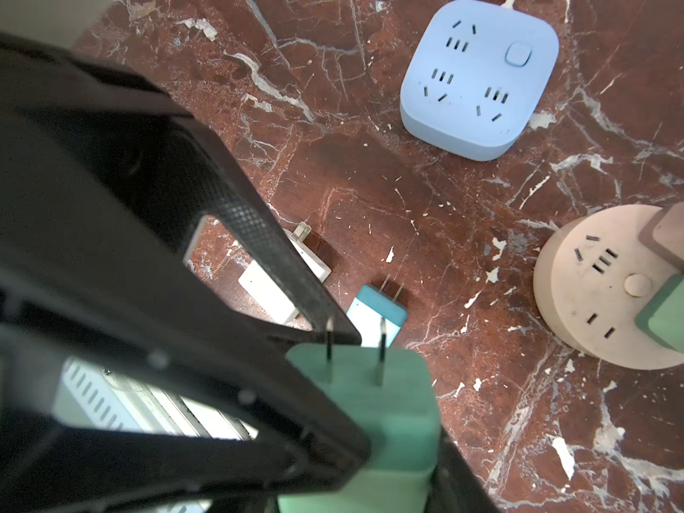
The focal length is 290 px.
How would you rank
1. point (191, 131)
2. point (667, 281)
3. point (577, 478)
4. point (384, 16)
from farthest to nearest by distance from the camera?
point (384, 16)
point (577, 478)
point (667, 281)
point (191, 131)

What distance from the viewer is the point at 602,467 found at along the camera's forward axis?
0.204 m

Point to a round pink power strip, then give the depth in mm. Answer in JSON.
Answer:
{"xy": [591, 289], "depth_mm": 190}

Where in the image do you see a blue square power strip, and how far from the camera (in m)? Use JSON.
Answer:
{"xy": [478, 80], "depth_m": 0.215}

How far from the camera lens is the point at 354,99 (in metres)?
0.269

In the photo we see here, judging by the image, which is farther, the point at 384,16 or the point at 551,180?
the point at 384,16

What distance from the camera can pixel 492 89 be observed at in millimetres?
212

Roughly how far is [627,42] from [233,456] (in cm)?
35.3

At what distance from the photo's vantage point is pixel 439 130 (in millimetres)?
220

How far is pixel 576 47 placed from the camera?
0.230 m

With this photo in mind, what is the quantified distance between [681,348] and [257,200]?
0.245 meters

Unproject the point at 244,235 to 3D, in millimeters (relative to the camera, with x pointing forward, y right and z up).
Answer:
(80, -27, 5)

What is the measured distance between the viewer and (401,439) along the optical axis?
0.063 metres

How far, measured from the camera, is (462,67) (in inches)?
8.59

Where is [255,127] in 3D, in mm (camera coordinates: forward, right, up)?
(289, -86, 120)

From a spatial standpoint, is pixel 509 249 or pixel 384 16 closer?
pixel 509 249

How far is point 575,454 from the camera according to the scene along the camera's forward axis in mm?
209

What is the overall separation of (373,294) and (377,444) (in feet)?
0.529

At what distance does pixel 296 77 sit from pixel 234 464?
11.92 inches
